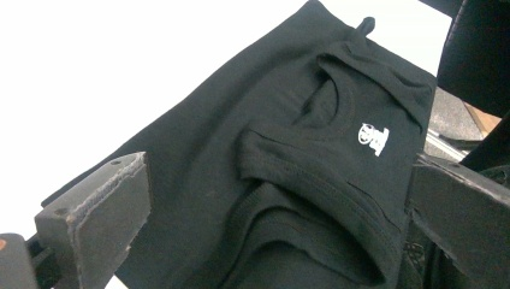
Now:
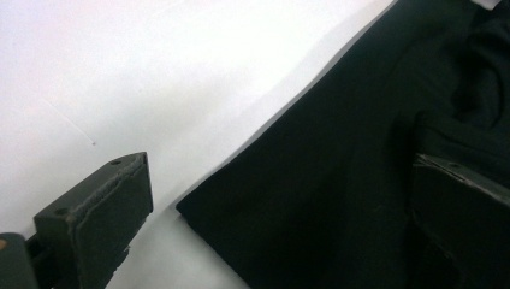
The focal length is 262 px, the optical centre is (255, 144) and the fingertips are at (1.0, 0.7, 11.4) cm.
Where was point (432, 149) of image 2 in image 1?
[250, 147]
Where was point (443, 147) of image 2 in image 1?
[259, 144]
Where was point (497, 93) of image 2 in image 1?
[333, 98]
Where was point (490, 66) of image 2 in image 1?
[330, 78]
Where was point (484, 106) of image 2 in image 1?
[317, 110]
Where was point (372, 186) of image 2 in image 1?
[209, 177]
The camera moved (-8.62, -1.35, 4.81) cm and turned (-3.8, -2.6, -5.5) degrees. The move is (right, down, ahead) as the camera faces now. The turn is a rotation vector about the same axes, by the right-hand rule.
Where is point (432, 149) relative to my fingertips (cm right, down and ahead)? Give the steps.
In image 1: (250, 147)
Lens distortion: small
Corrected for the turn = (250, 147) rotated by (3.8, 2.6, 5.5) degrees = (262, 130)
Parallax in x = 262 − 432 = -170 px
Pixels from centre = 262 − 255 = 7 px
Depth = (focal length × move right − pixels from centre × move ahead) / parallax = (262 × (-8.62) − 7 × 4.81) / (-170) = (-2258.44 − 33.67) / (-170) = -2292.11 / (-170) = 13.5 cm
Right of the camera = (x − centre x) × depth / focal length = (432 − 255) × 13.5 / 262 = 9.1 cm
Down from the camera = (y − centre y) × depth / focal length = (149 − 144) × 13.5 / 262 = 0.3 cm
From the fingertips = (right, down, depth) − fingertips = (9.1, 0.3, 13.5) − (1.0, 0.7, 11.4) = (8.1, -0.4, 2.1) cm
Between the fingers? no
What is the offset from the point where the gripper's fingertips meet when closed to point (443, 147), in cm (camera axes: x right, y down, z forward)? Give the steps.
In image 1: (259, 144)
Lens distortion: small
Corrected for the turn = (259, 144) rotated by (3.8, 2.6, 5.5) degrees = (272, 128)
Parallax in x = 272 − 443 = -171 px
Pixels from centre = 272 − 255 = 17 px
Depth = (focal length × move right − pixels from centre × move ahead) / parallax = (262 × (-8.62) − 17 × 4.81) / (-171) = (-2258.44 − 81.77) / (-171) = -2340.21 / (-171) = 13.7 cm
Right of the camera ≈ 10.0 cm
Down from the camera ≈ 0.1 cm
From the fingertips = (right, down, depth) − fingertips = (10.0, 0.1, 13.7) − (1.0, 0.7, 11.4) = (9.0, -0.6, 2.3) cm
Between the fingers? no
